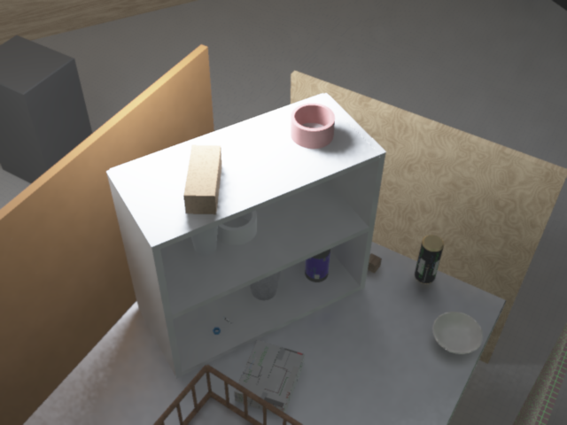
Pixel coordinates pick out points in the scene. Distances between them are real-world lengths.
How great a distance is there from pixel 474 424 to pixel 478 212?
729 mm

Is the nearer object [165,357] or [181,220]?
[181,220]

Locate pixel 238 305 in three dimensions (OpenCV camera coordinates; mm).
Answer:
(-108, 226, 1712)

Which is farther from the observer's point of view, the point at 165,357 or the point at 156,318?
the point at 165,357

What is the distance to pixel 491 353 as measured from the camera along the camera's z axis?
2.366m

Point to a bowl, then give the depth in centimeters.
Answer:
(457,332), 168.0 centimeters

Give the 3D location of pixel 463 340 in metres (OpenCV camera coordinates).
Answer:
(0.424, 0.301, 1.665)

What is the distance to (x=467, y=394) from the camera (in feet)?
7.648

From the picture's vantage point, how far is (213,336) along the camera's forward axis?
1.650m

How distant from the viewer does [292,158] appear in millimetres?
1423

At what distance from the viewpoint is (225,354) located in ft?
5.361

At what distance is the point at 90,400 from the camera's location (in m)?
1.551

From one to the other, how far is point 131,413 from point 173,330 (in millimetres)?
226

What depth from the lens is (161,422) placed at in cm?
139.0

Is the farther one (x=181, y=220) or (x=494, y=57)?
(x=494, y=57)

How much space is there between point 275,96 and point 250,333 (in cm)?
194.9

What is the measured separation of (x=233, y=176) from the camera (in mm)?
1386

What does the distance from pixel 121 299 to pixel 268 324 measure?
1.438 ft
